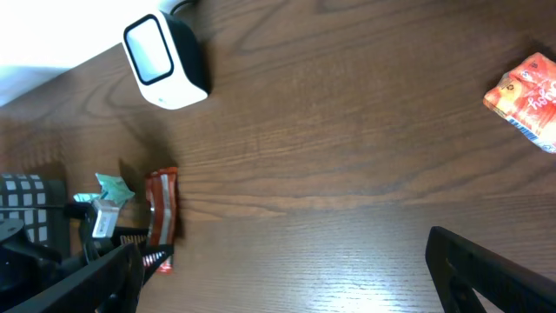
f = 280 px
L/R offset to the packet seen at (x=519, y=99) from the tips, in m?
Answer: right 0.211 m
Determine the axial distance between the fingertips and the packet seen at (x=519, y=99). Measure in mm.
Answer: 170 mm
